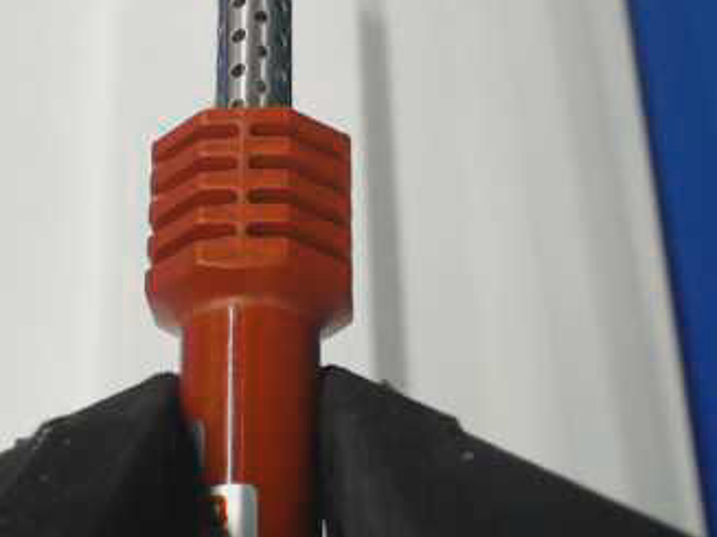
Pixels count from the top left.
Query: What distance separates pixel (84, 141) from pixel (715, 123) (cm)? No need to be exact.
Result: Looks like 17 cm.
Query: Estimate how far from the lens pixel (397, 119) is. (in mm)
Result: Around 379 mm.
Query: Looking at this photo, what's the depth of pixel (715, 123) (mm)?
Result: 405 mm or so.
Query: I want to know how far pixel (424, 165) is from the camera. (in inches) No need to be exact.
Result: The depth is 15 in.
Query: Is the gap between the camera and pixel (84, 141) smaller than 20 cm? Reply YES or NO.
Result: NO.
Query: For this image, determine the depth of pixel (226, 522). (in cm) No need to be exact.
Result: Close to 14 cm.
